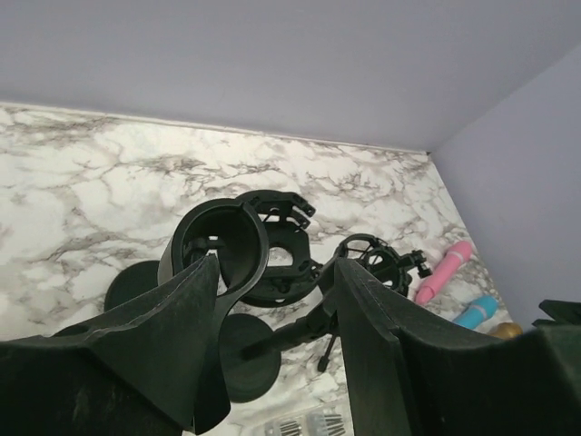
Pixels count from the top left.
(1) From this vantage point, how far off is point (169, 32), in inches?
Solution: It's roughly 17.6 inches from the lens.
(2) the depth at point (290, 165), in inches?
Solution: About 26.7 inches from the camera.
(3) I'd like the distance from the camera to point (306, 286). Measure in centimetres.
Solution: Close to 29.5 centimetres.
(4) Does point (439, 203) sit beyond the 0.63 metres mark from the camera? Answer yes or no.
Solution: Yes
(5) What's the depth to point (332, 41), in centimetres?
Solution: Roughly 53.8 centimetres from the viewpoint.
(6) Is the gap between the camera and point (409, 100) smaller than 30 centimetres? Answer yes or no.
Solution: No
